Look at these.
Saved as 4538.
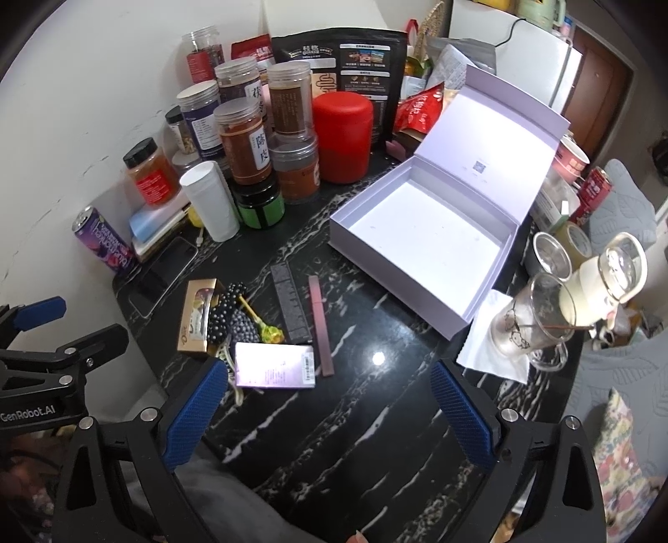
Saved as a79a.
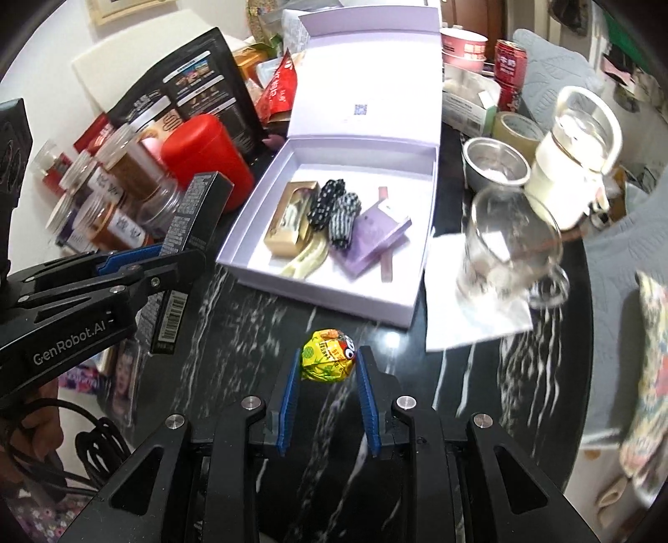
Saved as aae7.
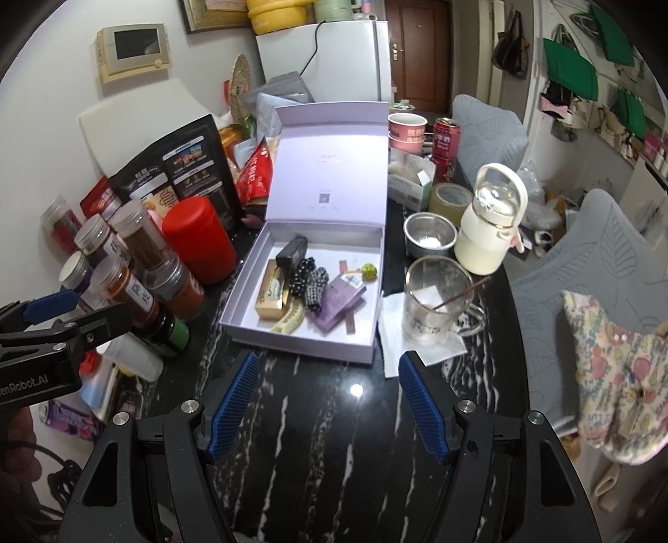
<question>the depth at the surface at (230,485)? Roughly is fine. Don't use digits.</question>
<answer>Ten inches</answer>
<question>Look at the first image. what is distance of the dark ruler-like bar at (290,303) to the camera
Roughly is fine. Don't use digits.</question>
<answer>Twelve inches</answer>
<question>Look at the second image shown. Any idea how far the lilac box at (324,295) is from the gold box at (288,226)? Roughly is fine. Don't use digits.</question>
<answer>Four inches</answer>
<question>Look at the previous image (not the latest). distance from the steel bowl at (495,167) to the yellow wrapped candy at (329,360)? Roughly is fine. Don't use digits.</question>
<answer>Fourteen inches</answer>
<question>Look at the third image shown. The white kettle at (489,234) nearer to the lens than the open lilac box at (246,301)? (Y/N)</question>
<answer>Y</answer>
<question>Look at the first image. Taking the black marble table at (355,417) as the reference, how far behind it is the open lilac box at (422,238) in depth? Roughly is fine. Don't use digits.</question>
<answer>Four inches</answer>
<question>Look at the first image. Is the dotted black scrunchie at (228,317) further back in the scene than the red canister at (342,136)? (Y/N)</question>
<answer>N</answer>
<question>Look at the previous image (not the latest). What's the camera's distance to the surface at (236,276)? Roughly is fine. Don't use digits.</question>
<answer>Twelve inches</answer>
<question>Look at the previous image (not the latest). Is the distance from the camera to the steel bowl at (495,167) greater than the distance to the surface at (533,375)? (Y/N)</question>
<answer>Y</answer>
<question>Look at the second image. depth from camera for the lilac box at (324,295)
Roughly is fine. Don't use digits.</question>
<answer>Ten inches</answer>
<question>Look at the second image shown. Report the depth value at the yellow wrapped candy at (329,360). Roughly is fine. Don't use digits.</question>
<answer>Four inches</answer>
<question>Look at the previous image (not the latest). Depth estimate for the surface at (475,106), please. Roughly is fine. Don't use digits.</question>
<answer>Eleven inches</answer>
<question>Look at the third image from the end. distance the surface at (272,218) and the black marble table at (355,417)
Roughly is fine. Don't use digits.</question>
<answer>Twelve inches</answer>
